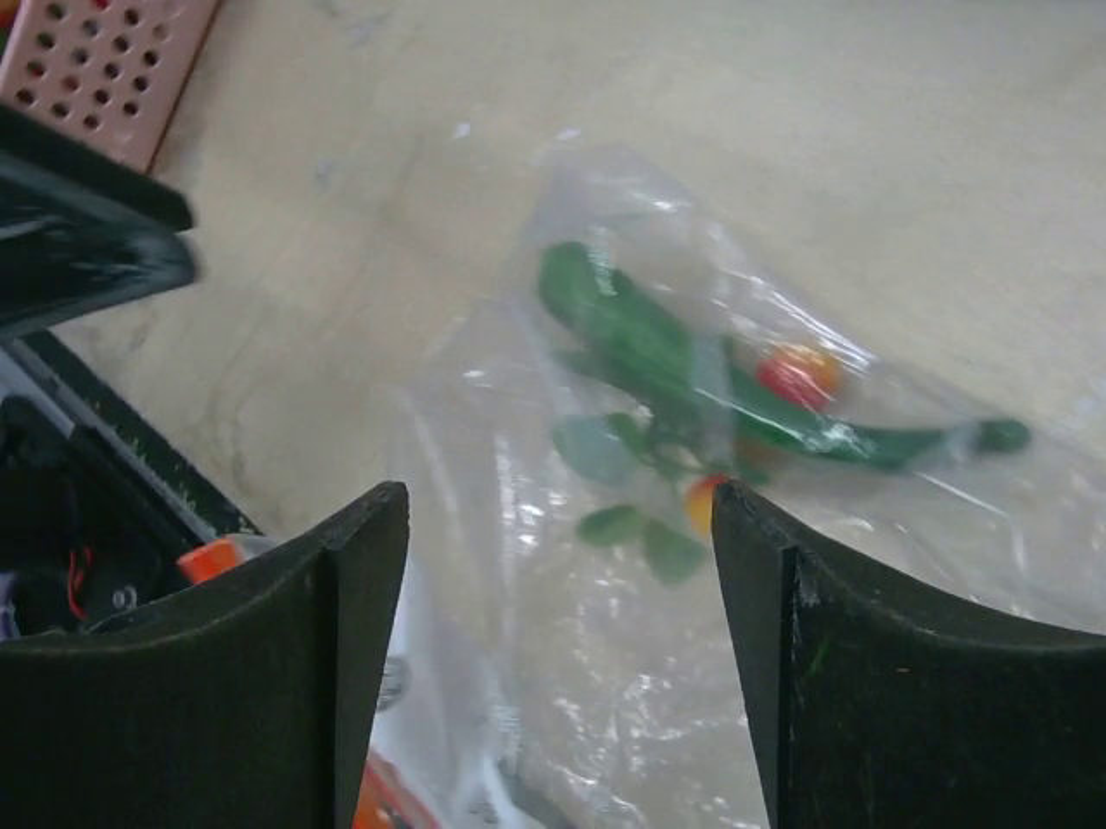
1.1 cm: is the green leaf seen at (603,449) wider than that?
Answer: yes
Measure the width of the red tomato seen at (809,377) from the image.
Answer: about 2.6 cm
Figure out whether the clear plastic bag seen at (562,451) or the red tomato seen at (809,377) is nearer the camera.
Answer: the red tomato
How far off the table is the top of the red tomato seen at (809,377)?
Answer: about 1.7 cm
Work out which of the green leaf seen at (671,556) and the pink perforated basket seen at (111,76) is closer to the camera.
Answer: the green leaf
